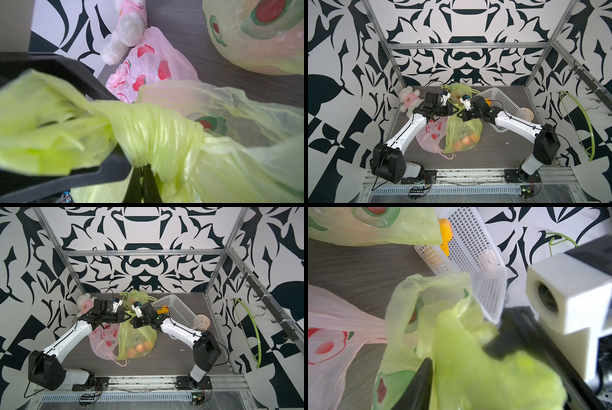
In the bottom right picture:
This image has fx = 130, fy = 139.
how far ahead along the gripper direction is the pink bag located at (315, 340)
Report lengths in millimetres. Tell me briefly.
67 millimetres or so.

The pink bag located at (315, 340) sits on which side of the fingers, left or right? Answer in a sentence.
For the pink bag located at (315, 340), it's left.

